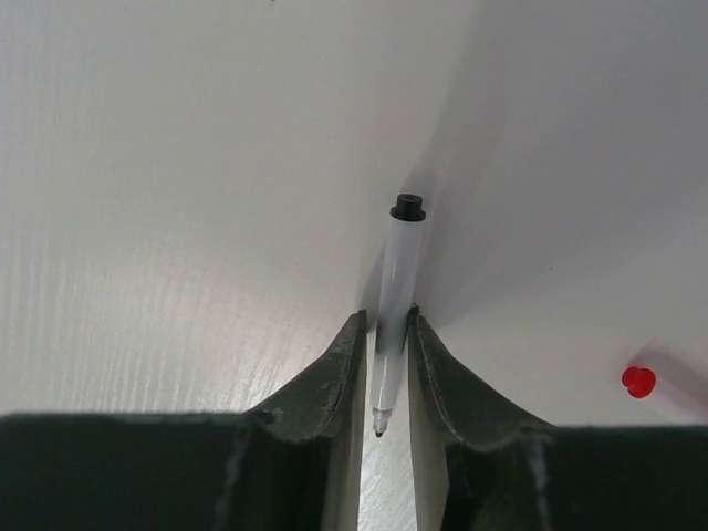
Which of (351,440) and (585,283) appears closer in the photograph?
(351,440)

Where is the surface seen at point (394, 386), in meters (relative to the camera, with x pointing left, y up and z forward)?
(-0.014, -0.040, 0.156)

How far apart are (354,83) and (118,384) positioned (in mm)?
139

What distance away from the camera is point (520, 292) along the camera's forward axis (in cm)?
13.8

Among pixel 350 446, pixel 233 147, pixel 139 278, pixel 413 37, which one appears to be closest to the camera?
pixel 350 446

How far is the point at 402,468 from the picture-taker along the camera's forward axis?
0.177m

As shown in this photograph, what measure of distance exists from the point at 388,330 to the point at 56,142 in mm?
111

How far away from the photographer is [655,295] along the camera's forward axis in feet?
0.431

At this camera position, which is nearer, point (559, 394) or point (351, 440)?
point (351, 440)

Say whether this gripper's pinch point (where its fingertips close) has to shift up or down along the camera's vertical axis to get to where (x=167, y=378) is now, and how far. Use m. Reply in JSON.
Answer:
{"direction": "down", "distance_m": 0.024}

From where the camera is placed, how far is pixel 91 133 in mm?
141

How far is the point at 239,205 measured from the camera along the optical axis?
0.143m

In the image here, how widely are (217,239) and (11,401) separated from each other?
0.395 ft

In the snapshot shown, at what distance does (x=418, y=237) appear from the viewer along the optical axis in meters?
0.131

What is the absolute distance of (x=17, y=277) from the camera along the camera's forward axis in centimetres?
16.9

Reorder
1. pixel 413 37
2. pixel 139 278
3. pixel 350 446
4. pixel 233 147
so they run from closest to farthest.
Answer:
pixel 350 446 < pixel 413 37 < pixel 233 147 < pixel 139 278

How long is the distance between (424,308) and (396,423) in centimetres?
4.8

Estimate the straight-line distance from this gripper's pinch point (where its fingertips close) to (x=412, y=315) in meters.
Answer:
0.014

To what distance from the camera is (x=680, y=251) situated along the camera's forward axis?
12.5 cm

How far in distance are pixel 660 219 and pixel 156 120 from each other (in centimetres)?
14.1

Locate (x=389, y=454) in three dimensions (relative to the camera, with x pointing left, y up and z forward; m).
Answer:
(-0.014, -0.070, 0.175)

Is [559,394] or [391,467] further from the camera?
[391,467]

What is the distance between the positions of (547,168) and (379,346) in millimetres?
72

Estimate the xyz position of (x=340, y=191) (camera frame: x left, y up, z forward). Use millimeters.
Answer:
(4, 21, 135)

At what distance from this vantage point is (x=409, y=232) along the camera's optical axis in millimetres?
129

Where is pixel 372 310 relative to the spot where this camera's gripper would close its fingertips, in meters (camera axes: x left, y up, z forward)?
(0.005, 0.003, 0.001)

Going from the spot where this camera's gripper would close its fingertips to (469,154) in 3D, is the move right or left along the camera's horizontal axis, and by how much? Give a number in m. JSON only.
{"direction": "right", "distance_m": 0.020}
